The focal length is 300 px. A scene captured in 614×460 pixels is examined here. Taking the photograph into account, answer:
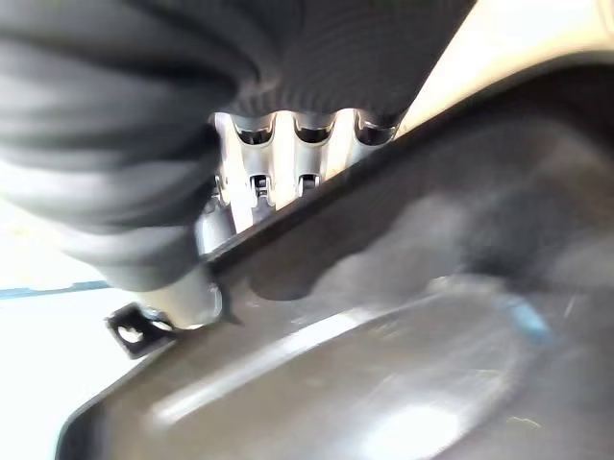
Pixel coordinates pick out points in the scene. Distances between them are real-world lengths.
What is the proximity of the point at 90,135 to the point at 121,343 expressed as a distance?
4.21 inches

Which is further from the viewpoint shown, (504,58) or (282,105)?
(504,58)

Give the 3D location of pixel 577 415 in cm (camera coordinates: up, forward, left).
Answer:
(-8.3, 13.7, -12.1)

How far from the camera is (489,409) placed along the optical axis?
151mm

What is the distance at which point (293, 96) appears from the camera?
2.82 inches

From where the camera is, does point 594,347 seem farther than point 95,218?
Yes

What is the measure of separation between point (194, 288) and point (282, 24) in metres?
0.08

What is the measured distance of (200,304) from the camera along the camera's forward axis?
4.22 inches

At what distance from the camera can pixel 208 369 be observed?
5.82 inches

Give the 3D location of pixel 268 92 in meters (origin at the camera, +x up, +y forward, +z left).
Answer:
(0.030, 0.069, 0.009)

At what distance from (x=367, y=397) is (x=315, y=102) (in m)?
0.14

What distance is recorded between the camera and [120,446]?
144 millimetres

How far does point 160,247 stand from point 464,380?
0.511ft

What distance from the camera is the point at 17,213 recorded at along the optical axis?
5.8 centimetres

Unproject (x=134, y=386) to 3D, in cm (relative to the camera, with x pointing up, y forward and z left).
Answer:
(-8.0, 14.7, 8.8)

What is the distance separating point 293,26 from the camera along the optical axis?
0.05 metres

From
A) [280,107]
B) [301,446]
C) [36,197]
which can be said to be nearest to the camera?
[36,197]

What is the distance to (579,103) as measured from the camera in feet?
0.49

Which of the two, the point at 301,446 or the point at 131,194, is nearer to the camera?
the point at 131,194

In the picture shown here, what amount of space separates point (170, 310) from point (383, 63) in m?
0.09

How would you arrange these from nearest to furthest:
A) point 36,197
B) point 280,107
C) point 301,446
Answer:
1. point 36,197
2. point 280,107
3. point 301,446

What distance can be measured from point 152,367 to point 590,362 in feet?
0.69

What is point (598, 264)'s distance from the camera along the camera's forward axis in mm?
151
